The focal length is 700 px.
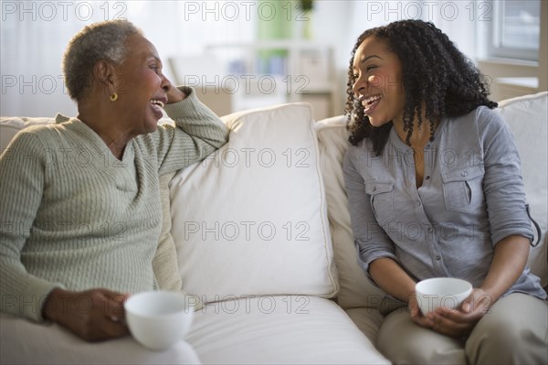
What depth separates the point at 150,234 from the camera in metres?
1.66

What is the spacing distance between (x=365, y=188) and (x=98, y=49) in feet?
2.43

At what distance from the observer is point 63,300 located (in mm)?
1354

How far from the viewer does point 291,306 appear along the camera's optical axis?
1.76 m

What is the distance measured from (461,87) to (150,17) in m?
3.65

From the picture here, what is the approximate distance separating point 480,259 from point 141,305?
0.88 metres

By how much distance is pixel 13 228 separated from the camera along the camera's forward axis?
143 centimetres

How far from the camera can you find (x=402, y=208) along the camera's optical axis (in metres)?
1.72

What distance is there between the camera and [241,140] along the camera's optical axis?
6.18 ft

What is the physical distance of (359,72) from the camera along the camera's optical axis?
1825 millimetres

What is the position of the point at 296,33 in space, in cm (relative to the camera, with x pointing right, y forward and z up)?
(19, 604, 129)

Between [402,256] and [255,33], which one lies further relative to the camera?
[255,33]

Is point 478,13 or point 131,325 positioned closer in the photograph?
point 131,325

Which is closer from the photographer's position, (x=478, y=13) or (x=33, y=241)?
(x=33, y=241)

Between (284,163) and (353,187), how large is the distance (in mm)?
197

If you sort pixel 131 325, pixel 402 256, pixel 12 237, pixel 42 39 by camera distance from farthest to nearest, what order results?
pixel 42 39
pixel 402 256
pixel 12 237
pixel 131 325

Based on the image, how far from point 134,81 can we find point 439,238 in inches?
32.4

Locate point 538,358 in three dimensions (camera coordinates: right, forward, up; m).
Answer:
(0.53, 1.41, -0.35)

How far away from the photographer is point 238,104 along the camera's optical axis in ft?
15.0

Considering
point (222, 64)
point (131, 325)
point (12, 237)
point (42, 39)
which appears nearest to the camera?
point (131, 325)

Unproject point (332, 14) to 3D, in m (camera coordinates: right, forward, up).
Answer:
(0.51, 6.03, 1.45)

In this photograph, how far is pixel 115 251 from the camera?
1.56 metres

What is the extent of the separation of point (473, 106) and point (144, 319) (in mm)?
1027
